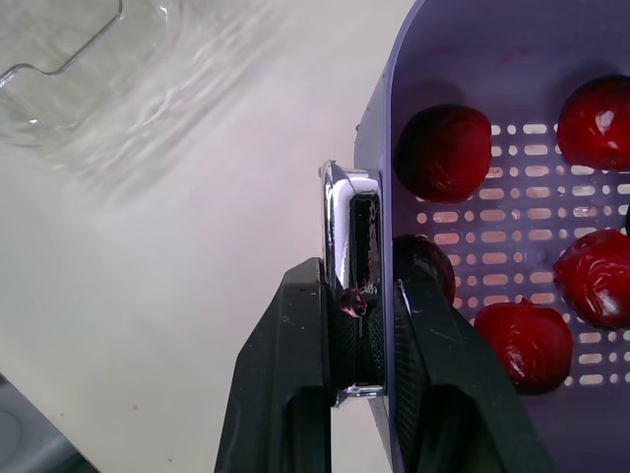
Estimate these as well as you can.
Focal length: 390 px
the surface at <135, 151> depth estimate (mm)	237
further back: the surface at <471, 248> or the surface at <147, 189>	surface at <147, 189>
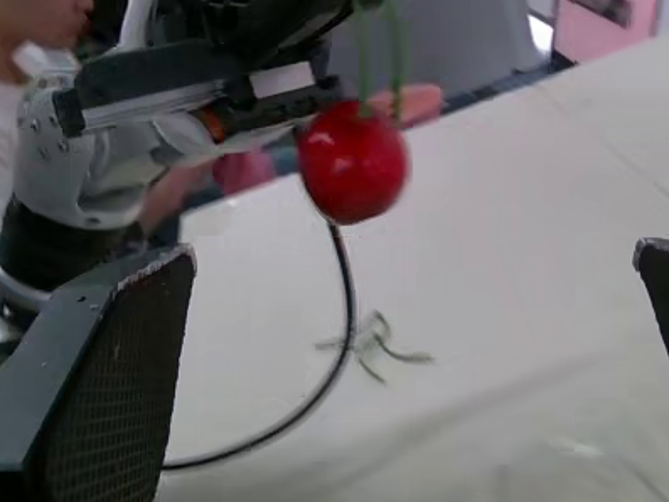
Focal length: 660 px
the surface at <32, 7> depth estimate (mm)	823
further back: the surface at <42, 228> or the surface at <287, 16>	surface at <42, 228>
